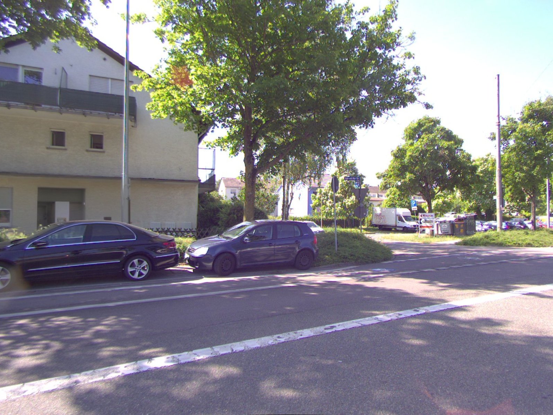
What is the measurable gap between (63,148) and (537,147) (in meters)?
27.2

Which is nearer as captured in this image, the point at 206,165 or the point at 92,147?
the point at 92,147

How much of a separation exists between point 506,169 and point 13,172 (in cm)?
2928

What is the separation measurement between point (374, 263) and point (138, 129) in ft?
44.2

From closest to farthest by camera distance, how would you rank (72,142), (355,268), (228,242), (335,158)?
(228,242)
(355,268)
(72,142)
(335,158)

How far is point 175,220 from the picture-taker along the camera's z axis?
18343mm

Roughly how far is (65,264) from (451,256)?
489 inches

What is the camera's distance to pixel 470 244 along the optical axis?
60.1ft

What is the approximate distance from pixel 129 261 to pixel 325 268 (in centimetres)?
539

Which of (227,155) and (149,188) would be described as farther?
(149,188)

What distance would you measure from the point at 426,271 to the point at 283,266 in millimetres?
4187

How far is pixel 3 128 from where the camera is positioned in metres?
15.9

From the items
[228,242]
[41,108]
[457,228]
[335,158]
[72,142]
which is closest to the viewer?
[228,242]

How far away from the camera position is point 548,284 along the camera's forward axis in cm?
695

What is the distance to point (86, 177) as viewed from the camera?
1635 cm

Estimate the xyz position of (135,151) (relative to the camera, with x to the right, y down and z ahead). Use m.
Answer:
(-7.19, -2.73, 17.74)

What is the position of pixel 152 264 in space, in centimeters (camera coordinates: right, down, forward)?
(-314, 139, 880)

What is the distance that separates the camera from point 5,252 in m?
7.38

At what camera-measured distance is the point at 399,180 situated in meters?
26.6

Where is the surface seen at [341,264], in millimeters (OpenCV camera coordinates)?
(2219, 1834, 11420)

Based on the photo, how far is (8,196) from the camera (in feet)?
52.5

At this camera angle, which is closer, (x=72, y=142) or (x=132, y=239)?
(x=132, y=239)

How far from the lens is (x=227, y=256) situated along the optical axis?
960 centimetres
